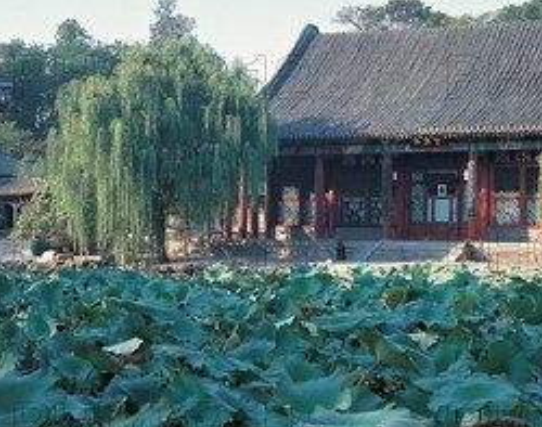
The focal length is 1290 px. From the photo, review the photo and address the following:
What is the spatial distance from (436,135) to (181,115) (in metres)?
6.45

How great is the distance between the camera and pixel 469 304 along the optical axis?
4959mm

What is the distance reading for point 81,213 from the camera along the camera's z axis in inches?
948

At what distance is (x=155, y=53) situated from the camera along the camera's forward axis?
26.0 meters

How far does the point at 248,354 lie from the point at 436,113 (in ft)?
86.5

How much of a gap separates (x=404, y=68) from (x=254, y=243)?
297 inches

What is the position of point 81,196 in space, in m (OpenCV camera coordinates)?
(-3.55, -0.32, 24.00)

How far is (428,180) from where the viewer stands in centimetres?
2995

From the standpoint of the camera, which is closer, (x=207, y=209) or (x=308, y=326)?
(x=308, y=326)

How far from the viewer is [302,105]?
103ft

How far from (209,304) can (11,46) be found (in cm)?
5309

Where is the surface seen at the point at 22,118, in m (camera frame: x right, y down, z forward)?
(-10.26, -3.94, 52.87)

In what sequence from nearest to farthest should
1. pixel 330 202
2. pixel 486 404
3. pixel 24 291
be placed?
pixel 486 404, pixel 24 291, pixel 330 202

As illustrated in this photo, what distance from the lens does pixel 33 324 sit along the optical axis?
12.9 ft

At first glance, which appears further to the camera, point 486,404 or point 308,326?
point 308,326

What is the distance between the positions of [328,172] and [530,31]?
606cm

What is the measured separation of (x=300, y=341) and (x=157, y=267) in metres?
19.5

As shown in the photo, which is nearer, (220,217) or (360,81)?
(220,217)

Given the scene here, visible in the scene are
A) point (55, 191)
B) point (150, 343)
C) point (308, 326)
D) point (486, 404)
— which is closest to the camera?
point (486, 404)

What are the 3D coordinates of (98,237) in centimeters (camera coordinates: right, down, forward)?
(-325, 45, 2413)

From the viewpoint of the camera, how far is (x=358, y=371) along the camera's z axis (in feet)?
9.96

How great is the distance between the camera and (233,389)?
8.68 feet

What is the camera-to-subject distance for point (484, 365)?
3.01 metres
